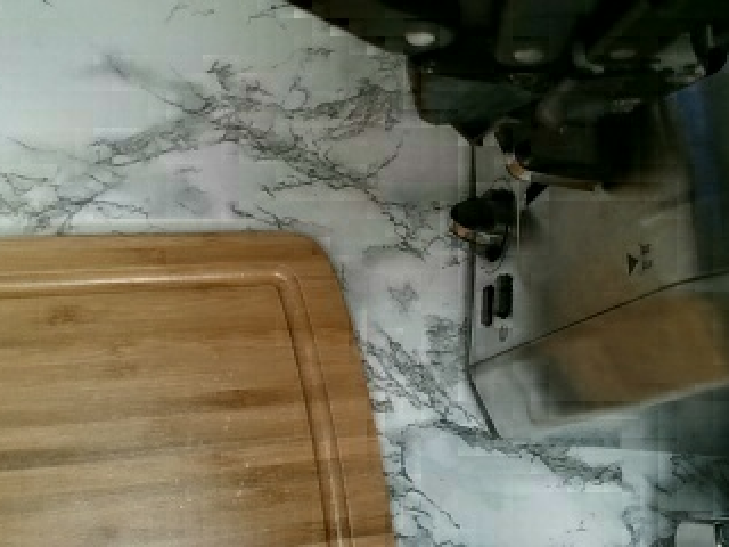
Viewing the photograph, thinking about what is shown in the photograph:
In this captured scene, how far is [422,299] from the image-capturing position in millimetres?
316

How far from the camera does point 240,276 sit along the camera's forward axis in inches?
11.21

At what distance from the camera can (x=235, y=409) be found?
270 mm

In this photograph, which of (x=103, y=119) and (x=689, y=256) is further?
(x=103, y=119)

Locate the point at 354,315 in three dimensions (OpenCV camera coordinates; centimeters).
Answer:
(-0.4, 1.8, 30.8)

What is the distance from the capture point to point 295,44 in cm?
34.0

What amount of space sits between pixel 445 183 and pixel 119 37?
16.5 centimetres

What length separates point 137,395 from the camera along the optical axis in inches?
10.42

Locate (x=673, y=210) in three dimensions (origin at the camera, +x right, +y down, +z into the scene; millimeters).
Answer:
(75, -15, 172)

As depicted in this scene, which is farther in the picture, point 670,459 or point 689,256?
point 670,459

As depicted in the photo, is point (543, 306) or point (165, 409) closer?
point (543, 306)

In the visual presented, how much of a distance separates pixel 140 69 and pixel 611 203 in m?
0.226

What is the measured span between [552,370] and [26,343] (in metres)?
0.189

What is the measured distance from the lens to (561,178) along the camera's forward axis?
0.204 meters

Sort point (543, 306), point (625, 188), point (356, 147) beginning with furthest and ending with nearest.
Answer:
1. point (356, 147)
2. point (543, 306)
3. point (625, 188)

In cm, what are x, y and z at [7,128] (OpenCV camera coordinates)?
(-15.3, -6.2, 30.2)

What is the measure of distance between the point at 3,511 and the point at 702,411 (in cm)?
23.1

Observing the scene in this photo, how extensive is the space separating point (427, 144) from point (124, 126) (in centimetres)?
13.9

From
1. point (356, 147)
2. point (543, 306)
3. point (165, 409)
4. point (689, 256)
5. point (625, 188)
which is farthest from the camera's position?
point (356, 147)

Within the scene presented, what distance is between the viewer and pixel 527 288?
239 mm

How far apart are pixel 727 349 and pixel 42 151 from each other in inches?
10.69

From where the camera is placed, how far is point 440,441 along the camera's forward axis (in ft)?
0.984

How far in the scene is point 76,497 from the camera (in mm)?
251
